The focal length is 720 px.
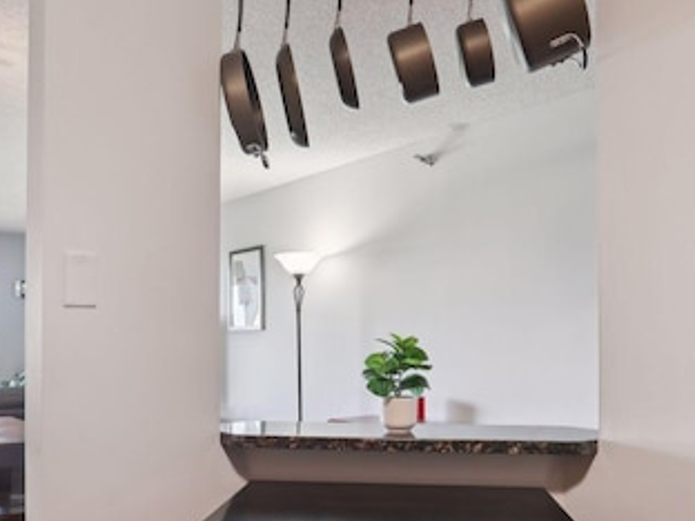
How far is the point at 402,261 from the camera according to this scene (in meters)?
4.44

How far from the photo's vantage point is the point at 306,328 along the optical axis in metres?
5.18

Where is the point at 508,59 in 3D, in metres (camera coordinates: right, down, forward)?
(0.67, -0.84, 3.22)

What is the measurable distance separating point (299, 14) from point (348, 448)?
1729 millimetres

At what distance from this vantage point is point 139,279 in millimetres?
1544

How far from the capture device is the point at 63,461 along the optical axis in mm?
1398

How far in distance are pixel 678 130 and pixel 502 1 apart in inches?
18.1

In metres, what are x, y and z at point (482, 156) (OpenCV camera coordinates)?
(0.71, -0.54, 4.01)

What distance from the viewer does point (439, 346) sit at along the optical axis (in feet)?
13.5

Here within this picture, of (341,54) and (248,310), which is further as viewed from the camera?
(248,310)

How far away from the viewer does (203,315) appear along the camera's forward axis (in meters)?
1.64

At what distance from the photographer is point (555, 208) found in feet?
11.9

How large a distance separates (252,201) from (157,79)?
425 centimetres

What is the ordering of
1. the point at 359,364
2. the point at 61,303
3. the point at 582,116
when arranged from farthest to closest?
1. the point at 359,364
2. the point at 582,116
3. the point at 61,303

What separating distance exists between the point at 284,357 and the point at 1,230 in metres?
3.93

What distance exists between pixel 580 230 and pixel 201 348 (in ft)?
7.76

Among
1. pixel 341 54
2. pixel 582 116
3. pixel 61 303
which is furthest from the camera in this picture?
pixel 582 116

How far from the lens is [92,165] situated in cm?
151

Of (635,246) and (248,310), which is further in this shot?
(248,310)

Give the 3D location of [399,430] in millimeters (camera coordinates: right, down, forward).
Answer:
(121, 406, 1673)

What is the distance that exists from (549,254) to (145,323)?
2530 mm

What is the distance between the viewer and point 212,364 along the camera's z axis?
165 centimetres
